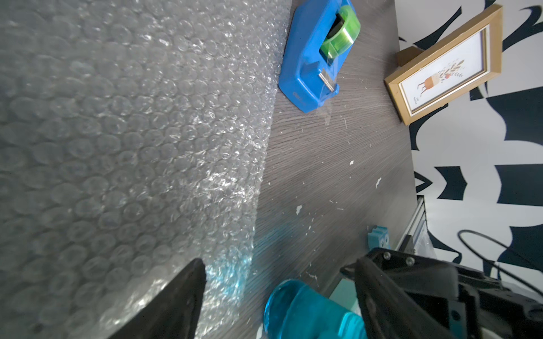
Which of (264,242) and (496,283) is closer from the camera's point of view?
(264,242)

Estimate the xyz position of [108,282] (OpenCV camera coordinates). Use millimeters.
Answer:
(-86, 57, 97)

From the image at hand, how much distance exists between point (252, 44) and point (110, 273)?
181 mm

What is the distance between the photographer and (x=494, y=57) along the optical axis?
0.39 m

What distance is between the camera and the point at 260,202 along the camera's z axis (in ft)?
0.55

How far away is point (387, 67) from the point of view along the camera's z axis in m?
0.45

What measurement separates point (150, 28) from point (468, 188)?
2.519 ft

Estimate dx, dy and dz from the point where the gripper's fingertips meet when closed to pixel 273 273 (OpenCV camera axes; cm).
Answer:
(-0.3, 4.6, 8.1)

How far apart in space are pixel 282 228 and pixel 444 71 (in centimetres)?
48.8

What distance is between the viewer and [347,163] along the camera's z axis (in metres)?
0.29

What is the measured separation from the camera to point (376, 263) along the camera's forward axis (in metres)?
0.17

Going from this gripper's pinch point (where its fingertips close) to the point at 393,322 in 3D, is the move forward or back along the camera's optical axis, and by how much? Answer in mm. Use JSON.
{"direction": "back", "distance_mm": 30}

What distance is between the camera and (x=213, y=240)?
0.14 m

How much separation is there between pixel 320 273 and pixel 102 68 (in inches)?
10.01

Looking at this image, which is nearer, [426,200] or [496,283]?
[496,283]

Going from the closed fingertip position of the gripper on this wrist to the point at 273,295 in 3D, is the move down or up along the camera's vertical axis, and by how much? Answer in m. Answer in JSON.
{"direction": "down", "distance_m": 0.061}

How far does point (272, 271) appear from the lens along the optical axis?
0.573 ft

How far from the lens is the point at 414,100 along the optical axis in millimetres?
451

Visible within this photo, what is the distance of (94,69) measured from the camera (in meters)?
0.10

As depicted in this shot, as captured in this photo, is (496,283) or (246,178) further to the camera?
(496,283)

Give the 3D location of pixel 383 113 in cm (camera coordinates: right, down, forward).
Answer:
(23.5, -10.2, 41.7)

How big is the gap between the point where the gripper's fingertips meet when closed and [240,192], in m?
0.07

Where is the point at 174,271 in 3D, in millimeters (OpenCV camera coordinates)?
(-64, 63, 118)

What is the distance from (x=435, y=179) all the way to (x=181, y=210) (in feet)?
2.38

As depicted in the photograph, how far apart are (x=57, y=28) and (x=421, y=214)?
2.529 ft

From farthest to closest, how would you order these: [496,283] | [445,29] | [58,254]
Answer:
1. [445,29]
2. [496,283]
3. [58,254]

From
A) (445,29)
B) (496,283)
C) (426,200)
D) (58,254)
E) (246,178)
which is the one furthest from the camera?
(426,200)
